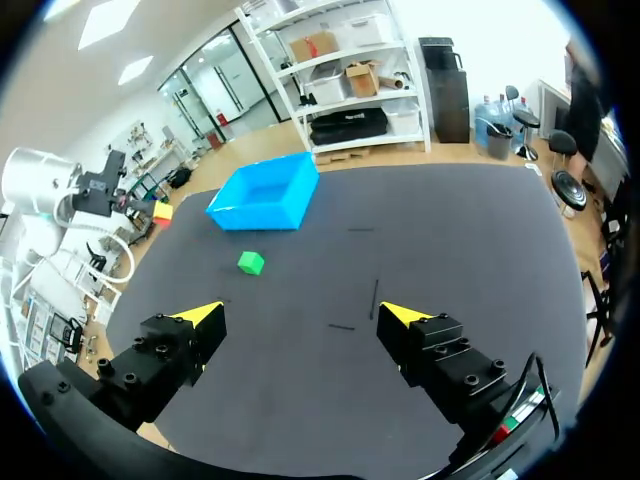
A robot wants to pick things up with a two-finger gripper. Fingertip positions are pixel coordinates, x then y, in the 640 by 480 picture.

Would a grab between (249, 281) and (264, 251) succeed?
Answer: Yes

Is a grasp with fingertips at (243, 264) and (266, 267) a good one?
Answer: Yes

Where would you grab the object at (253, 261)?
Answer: [[241, 271], [266, 258]]

